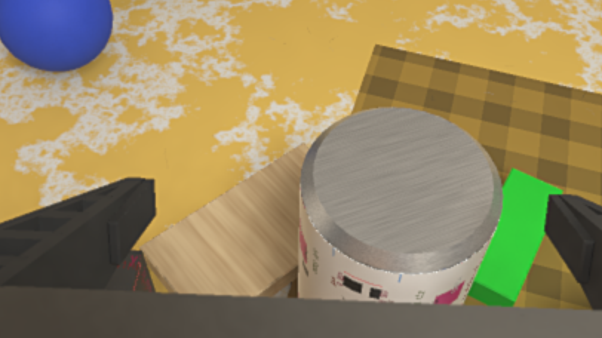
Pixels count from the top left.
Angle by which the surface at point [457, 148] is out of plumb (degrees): 90
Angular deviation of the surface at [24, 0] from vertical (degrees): 54
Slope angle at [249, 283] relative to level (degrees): 0
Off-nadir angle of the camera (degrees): 37
